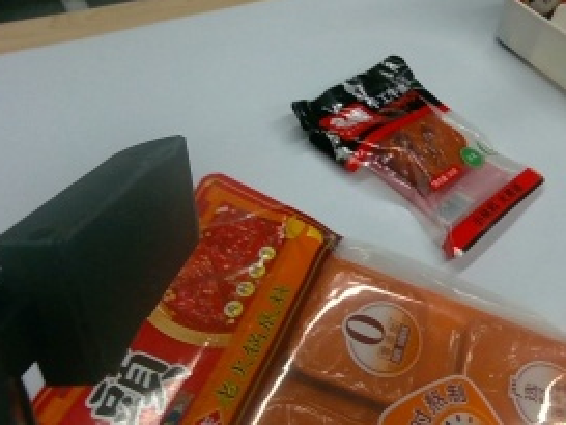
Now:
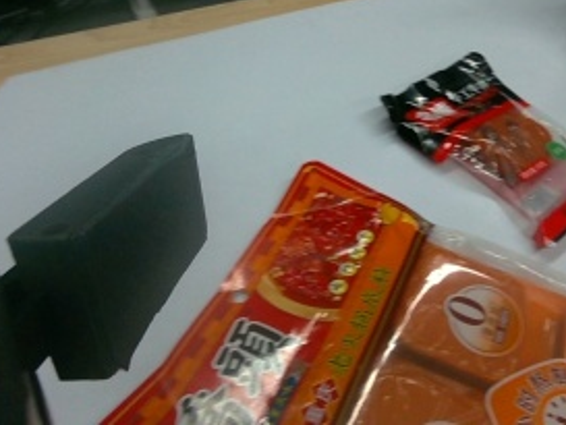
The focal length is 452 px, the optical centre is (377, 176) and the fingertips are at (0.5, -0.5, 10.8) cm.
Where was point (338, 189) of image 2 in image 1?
[241, 203]
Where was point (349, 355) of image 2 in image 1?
[237, 384]
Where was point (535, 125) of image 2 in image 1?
[452, 131]
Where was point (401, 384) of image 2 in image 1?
[291, 413]
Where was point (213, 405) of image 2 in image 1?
out of view
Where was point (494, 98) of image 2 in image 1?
[413, 103]
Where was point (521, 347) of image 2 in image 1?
[418, 365]
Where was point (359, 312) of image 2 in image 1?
[253, 335]
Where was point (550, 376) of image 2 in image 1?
[446, 394]
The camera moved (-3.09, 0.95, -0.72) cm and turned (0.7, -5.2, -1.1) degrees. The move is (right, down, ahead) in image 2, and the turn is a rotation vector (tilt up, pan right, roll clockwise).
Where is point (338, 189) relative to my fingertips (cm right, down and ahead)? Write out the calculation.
Match in image 1: (241, 203)
Lens distortion: small
Corrected for the turn = (241, 203) rotated by (-0.7, 5.2, 1.1) degrees = (284, 206)
Shift in x = 284 - 338 = -54 px
Pixels from centre = 284 - 377 = -93 px
Depth = (focal length * move right - pixels from centre * move ahead) / shift = (452 * (-3.09) - (-93) * (-0.72)) / (-54) = (-1396.68 - 66.96) / (-54) = -1463.64 / (-54) = 27.1 cm
Right of the camera = (x - centre x) * depth / focal length = (338 - 377) * 27.1 / 452 = -2.3 cm
Down from the camera = (y - centre y) * depth / focal length = (189 - 176) * 27.1 / 452 = 0.8 cm
Offset = (right, down, depth) - fingertips = (-2.3, 0.8, 27.1) - (0.5, -0.5, 10.8) = (-2.8, 1.3, 16.3) cm
Would the fingertips close on that exact spot? no
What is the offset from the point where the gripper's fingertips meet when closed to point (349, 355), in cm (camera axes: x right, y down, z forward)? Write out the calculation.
Match in image 1: (237, 384)
Lens distortion: small
Corrected for the turn = (237, 384) rotated by (-0.7, 5.2, 1.1) degrees = (276, 383)
Shift in x = 276 - 349 = -73 px
Pixels from centre = 276 - 377 = -101 px
Depth = (focal length * move right - pixels from centre * move ahead) / shift = (452 * (-3.09) - (-101) * (-0.72)) / (-73) = (-1396.68 - 72.72) / (-73) = -1469.4 / (-73) = 20.1 cm
Right of the camera = (x - centre x) * depth / focal length = (349 - 377) * 20.1 / 452 = -1.2 cm
Down from the camera = (y - centre y) * depth / focal length = (355 - 176) * 20.1 / 452 = 8.0 cm
Offset = (right, down, depth) - fingertips = (-1.2, 8.0, 20.1) - (0.5, -0.5, 10.8) = (-1.7, 8.5, 9.3) cm
Would the fingertips close on that exact spot? no
